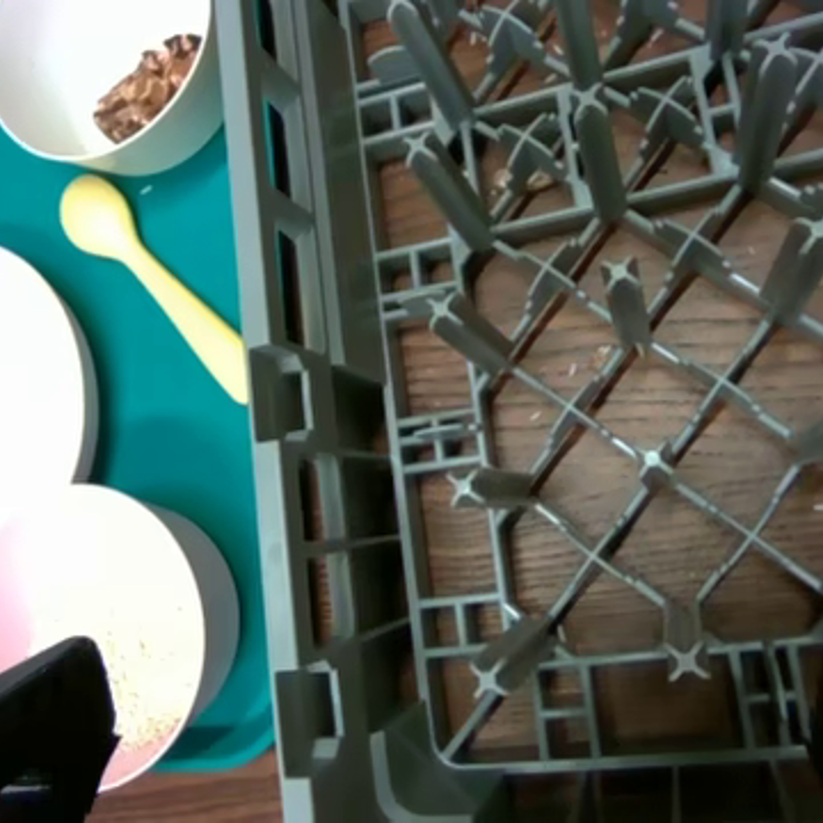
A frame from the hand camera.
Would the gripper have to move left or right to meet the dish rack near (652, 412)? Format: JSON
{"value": "right"}
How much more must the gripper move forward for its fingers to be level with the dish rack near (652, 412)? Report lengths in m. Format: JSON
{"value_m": 0.190}
